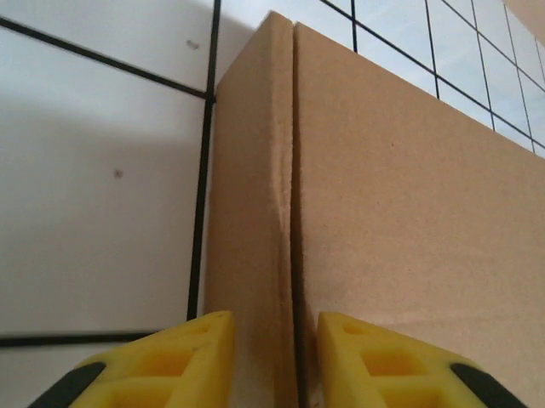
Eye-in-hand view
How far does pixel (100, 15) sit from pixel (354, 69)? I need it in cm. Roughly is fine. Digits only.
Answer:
10
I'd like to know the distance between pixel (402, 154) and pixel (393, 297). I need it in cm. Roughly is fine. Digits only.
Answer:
6
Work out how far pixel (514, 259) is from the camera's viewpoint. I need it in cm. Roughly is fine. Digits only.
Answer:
19
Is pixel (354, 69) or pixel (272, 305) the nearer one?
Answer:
pixel (272, 305)
